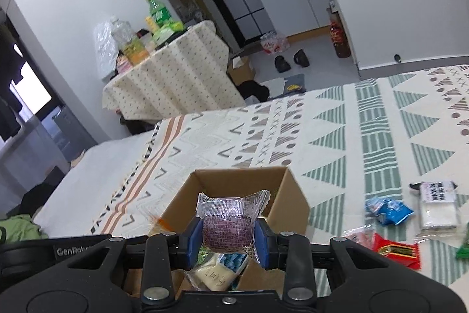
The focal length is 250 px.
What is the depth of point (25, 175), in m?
2.012
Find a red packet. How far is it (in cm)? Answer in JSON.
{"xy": [398, 251], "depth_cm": 19.0}
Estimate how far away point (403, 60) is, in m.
1.089
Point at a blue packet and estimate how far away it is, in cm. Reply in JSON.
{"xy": [388, 210], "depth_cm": 23.1}
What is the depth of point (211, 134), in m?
0.657
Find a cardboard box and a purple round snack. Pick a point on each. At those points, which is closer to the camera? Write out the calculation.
Cardboard box: at (291, 206), depth ~ 25.5 cm
Purple round snack: at (227, 221), depth ~ 12.9 cm
Compare the depths: 12.9 < 25.5
Closer to the camera: purple round snack
